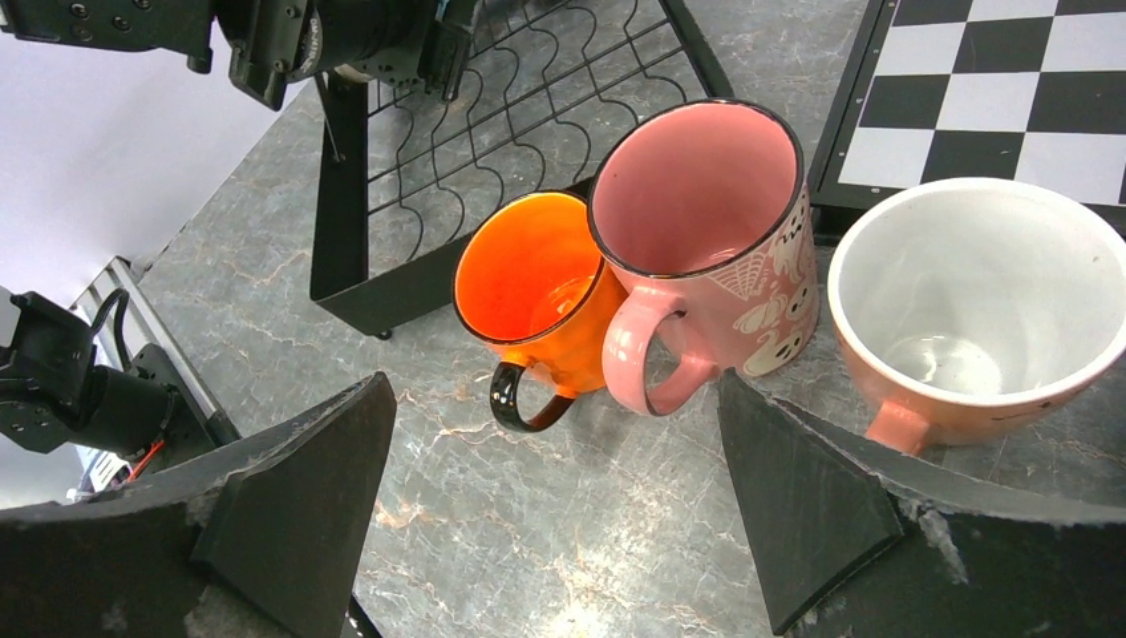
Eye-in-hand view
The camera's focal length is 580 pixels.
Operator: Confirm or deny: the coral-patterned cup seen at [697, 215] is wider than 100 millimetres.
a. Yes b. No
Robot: b. No
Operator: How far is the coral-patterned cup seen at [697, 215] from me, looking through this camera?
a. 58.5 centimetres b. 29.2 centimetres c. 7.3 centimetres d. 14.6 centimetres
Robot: b. 29.2 centimetres
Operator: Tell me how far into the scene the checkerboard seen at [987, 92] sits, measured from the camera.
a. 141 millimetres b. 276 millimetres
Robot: b. 276 millimetres
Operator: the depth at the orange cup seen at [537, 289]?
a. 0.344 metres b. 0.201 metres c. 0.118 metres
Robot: a. 0.344 metres
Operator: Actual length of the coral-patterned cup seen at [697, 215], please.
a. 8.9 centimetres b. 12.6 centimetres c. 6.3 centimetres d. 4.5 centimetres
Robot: b. 12.6 centimetres
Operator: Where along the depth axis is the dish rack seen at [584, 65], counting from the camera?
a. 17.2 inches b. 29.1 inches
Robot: a. 17.2 inches
